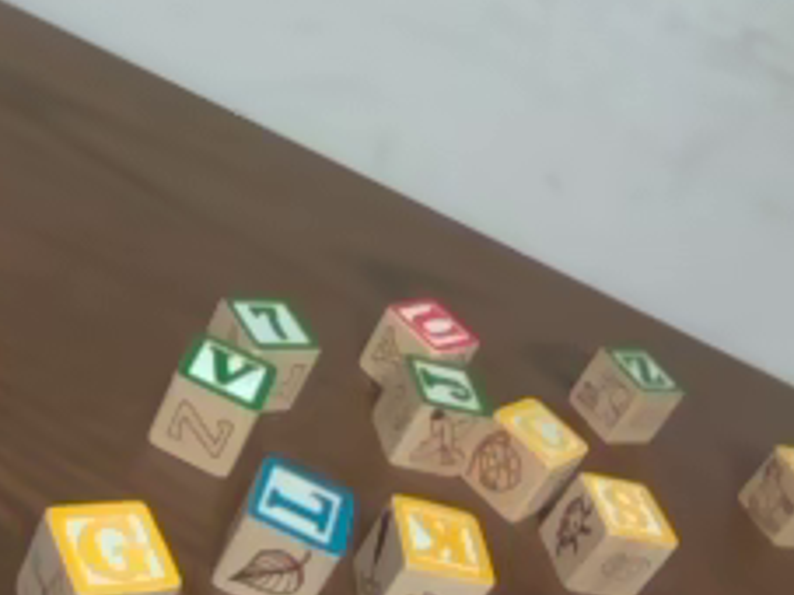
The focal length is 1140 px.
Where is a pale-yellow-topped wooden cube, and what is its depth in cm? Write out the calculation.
Position in the image: (526, 456)
Edge pixels: (482, 497), (559, 420)
Span in the image = √((559 - 482)² + (497 - 420)²) = 109 px
Real span ≈ 4.0 cm
Depth = focal length × real span / span in the image = 1140 × 4.0 / 109 = 41.8 cm
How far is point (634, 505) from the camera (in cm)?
39.8
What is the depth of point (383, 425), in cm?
42.8
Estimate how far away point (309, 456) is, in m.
0.41
